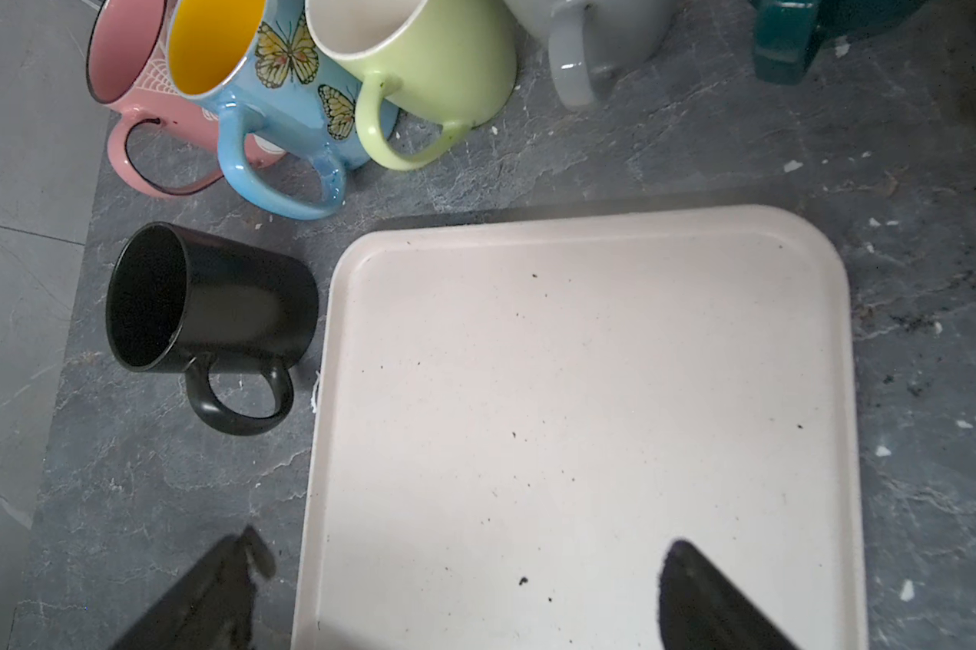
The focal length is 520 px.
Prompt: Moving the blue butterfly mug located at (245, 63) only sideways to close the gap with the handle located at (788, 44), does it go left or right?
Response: Right.

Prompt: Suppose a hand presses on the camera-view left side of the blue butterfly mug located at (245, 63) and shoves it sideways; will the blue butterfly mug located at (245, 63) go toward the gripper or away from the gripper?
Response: Toward the gripper.

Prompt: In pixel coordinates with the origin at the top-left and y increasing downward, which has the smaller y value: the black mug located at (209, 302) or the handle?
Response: The handle.

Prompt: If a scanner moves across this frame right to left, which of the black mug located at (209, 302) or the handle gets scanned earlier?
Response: The handle.

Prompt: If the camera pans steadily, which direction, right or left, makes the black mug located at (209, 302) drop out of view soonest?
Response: Right.

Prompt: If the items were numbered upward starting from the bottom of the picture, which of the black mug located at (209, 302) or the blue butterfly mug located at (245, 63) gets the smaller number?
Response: The black mug.

